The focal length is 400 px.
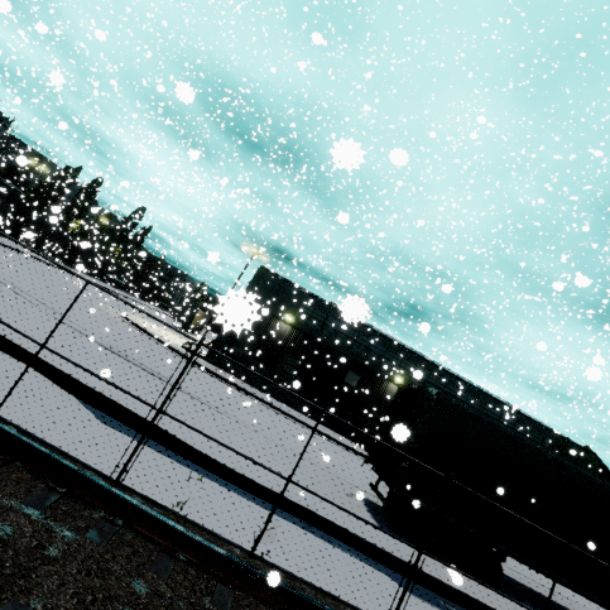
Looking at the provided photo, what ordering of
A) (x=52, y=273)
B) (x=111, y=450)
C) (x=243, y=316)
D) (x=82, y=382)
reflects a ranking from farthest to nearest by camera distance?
(x=52, y=273) > (x=82, y=382) > (x=111, y=450) > (x=243, y=316)

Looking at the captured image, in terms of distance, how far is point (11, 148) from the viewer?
67.2m

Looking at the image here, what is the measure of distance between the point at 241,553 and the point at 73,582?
2.50 meters

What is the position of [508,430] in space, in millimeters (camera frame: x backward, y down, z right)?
(-10642, 3282, 5392)

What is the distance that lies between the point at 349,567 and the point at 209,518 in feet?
8.95

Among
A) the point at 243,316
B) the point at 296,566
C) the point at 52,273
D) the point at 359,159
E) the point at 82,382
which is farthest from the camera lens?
the point at 52,273

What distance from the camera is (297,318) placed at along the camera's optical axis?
3041 centimetres

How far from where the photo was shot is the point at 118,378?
34.8 feet

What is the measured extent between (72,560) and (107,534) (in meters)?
0.53

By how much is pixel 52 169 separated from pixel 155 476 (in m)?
81.2

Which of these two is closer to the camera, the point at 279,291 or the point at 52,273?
the point at 279,291

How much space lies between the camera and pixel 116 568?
386cm

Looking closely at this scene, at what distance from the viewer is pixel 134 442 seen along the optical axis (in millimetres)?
7468

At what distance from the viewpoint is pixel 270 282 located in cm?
3037

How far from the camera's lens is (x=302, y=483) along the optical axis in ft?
33.9

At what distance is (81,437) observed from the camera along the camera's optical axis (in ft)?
21.3

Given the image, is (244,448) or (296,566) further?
(244,448)

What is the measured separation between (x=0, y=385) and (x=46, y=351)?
2.81 metres

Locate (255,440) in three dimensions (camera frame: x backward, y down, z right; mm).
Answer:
(-12312, 3959, -1415)

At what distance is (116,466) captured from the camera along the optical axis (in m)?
5.57

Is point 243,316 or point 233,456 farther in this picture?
point 233,456

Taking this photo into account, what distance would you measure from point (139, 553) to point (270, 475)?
547 centimetres

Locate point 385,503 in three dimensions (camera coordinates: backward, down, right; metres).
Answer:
(-10.88, 5.18, 2.16)
